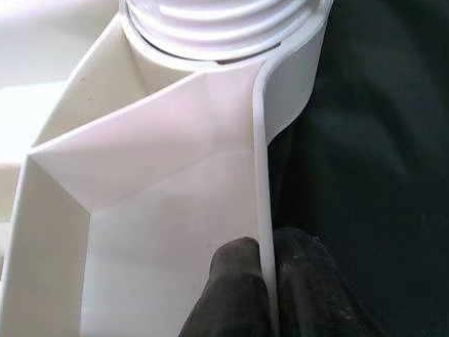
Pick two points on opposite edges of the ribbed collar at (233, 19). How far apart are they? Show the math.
Physical size ≈ 5.0 cm
Edge pixels: (130, 19), (304, 19)
Size in the image = 304 − 130 = 174 px
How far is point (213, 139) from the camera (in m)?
0.14
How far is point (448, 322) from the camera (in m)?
0.11
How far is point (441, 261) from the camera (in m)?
0.12
